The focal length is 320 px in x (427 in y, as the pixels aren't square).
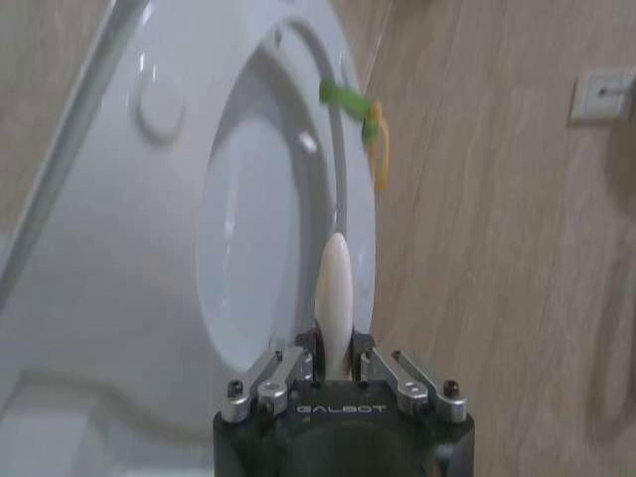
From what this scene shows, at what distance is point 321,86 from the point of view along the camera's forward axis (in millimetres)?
444

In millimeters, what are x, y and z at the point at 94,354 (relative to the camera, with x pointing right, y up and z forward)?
(-169, -63, 240)

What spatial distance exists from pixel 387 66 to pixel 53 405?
1.041 metres

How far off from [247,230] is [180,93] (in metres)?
0.175

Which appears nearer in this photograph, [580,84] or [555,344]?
[555,344]

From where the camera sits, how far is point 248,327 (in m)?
0.410

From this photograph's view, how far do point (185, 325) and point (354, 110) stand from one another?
317mm

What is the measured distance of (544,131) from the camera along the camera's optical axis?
0.694 m

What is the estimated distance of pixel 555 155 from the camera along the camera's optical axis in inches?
26.29

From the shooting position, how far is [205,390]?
0.307 meters

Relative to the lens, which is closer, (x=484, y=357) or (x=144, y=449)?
(x=144, y=449)

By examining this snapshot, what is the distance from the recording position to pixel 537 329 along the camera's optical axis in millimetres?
607

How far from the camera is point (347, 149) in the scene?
0.448m

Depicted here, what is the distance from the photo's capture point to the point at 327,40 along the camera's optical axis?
0.432 meters

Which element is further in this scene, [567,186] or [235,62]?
[567,186]

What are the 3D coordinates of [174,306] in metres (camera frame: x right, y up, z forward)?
(-0.120, -0.040, 0.265)

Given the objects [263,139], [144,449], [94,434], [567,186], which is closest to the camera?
[94,434]

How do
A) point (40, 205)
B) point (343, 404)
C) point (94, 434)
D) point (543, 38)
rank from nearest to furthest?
point (343, 404) → point (40, 205) → point (94, 434) → point (543, 38)

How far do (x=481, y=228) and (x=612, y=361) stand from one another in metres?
0.286

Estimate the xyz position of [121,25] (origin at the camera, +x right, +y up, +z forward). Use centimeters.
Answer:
(-14.5, 11.9, 23.4)

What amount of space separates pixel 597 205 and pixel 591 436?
0.311m

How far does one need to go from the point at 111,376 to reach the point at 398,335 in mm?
630

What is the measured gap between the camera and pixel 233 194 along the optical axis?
40.4cm
